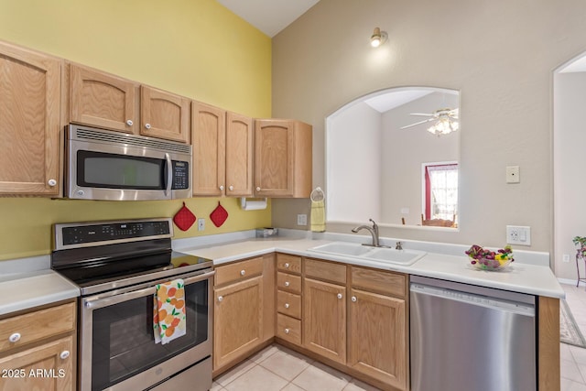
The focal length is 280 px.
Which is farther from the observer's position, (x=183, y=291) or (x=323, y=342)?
(x=323, y=342)

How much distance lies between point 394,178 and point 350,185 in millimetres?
2101

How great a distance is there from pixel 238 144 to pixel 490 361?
2278 mm

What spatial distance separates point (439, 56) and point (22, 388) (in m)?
3.16

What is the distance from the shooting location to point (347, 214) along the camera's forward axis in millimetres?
3881

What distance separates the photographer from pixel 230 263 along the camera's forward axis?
2104mm

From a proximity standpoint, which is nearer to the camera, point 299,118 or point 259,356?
point 259,356

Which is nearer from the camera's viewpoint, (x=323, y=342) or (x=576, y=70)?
(x=323, y=342)

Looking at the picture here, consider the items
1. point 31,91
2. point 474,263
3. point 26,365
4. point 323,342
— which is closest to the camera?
point 26,365

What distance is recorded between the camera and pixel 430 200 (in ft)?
18.3

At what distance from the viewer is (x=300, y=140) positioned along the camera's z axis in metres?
2.81

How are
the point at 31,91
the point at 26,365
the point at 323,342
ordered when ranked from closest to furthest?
1. the point at 26,365
2. the point at 31,91
3. the point at 323,342

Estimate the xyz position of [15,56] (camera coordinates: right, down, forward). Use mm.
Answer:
(-1346, -674, 1363)

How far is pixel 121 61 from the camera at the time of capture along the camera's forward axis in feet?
6.72

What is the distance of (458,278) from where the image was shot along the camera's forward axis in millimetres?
1575

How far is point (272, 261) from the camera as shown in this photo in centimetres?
243

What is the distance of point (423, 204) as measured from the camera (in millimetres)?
5590

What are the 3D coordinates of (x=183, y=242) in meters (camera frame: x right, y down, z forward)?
(-0.93, 0.40, 2.40)

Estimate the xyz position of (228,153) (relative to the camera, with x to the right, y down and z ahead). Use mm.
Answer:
(-555, -362, 2418)

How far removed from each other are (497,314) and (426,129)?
475cm

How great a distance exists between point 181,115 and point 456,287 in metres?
2.12

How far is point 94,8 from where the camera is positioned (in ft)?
6.30

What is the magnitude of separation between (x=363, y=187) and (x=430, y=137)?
1921 mm
